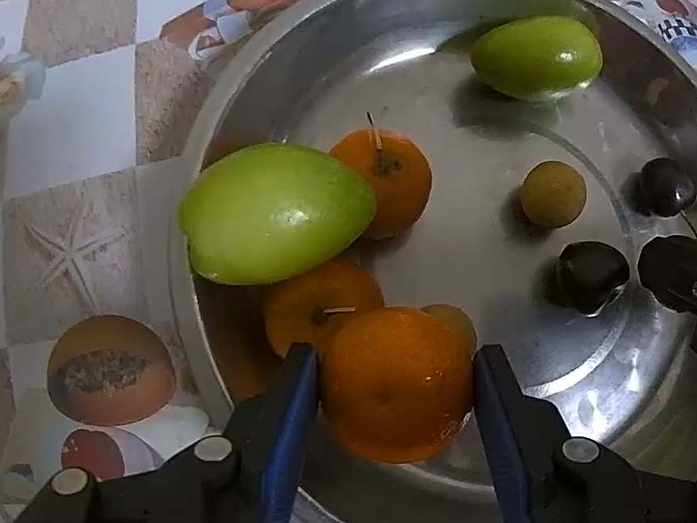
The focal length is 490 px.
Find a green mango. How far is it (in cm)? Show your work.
Pixel: (267, 213)
Opposite edges: (185, 237), (367, 183)
Size in pixels = √((367 − 185)² + (237 − 183)²) = 190 px
Real size ≈ 5.1 cm
Depth = focal length × real size / size in pixels = 490 × 5.1 / 190 = 13.2 cm
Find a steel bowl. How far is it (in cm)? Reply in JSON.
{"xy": [379, 43], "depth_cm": 19.0}
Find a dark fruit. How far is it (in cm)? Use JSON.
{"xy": [592, 271], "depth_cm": 16.3}
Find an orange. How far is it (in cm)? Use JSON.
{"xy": [396, 391], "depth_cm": 10.5}
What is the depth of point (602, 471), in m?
0.067
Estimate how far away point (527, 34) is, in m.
0.178
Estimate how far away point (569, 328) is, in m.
0.177
